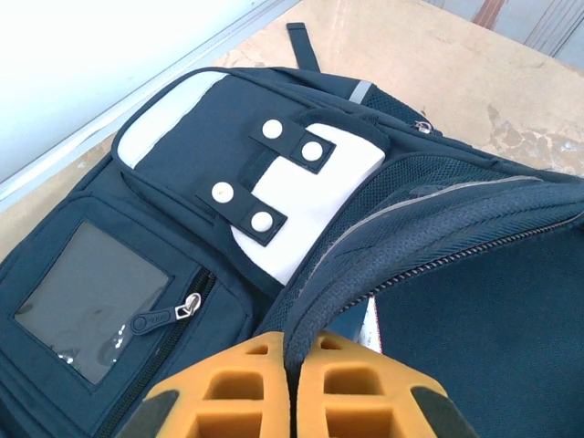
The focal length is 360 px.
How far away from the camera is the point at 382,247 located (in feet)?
0.247

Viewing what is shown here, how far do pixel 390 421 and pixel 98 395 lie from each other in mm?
187

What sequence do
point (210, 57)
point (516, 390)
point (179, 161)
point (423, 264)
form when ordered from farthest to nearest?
point (210, 57), point (179, 161), point (516, 390), point (423, 264)

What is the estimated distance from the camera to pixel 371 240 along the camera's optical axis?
0.268ft

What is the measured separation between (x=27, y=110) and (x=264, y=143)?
26.3cm

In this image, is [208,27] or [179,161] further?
[208,27]

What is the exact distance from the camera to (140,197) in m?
0.247

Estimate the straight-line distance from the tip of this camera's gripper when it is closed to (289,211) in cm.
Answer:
14.1

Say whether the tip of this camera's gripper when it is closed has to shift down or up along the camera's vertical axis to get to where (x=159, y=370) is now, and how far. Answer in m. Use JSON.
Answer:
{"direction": "down", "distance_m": 0.051}

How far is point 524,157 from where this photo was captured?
39.9 centimetres

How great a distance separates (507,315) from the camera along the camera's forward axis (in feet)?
0.653

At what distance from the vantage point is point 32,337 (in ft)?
0.665

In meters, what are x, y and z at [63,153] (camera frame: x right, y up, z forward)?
(-0.233, 0.065, 0.365)

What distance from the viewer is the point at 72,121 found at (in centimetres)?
39.2

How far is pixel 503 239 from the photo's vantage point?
2.89 inches

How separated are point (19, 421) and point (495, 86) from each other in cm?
56.5

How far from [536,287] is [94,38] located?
44.0 cm

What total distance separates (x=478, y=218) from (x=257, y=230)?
0.158m

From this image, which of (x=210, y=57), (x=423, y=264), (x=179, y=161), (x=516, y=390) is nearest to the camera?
(x=423, y=264)

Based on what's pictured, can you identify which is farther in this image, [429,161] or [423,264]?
[429,161]

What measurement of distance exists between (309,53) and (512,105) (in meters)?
0.264

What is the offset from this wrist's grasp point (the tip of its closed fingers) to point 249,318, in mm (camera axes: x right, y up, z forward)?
(-23, -25, 112)

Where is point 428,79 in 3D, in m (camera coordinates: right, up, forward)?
(0.181, 0.176, 0.455)

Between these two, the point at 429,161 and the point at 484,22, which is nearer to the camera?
the point at 429,161

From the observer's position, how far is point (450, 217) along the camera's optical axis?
0.242ft

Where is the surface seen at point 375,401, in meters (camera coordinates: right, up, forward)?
(0.015, -0.031, 0.059)

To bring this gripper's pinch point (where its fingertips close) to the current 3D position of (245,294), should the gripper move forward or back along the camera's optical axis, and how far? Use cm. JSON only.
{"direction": "forward", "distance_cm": 12.0}
